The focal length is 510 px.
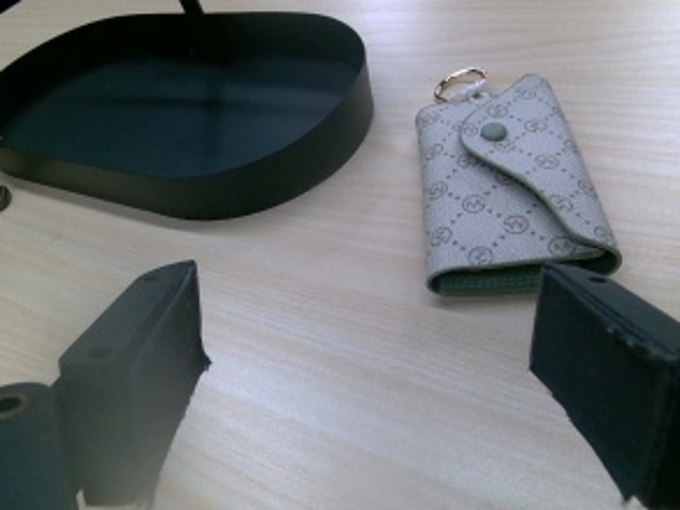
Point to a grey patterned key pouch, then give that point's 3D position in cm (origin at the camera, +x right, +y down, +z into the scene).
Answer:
(509, 186), at (6.4, -2.6, 19.5)

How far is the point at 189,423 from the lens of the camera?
0.594 ft

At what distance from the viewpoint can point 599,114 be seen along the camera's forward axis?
244 millimetres

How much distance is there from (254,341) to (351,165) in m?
0.11

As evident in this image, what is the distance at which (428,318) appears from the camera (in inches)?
7.49

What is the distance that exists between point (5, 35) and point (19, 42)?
0.137ft

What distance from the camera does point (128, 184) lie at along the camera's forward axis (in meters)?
0.25

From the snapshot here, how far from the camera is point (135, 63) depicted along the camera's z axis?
1.277 feet

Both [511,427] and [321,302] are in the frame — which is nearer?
[511,427]

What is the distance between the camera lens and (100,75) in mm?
392

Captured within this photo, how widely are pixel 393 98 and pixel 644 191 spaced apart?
138mm

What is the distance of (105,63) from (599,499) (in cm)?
43.2

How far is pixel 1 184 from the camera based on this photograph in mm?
320

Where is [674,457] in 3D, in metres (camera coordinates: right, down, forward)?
(0.044, 0.027, 0.067)

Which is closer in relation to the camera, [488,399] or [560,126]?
[488,399]

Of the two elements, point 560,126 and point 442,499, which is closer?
point 442,499

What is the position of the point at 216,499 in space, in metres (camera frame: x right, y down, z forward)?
(-0.040, 0.080, 0.161)

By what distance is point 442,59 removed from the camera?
0.30 meters
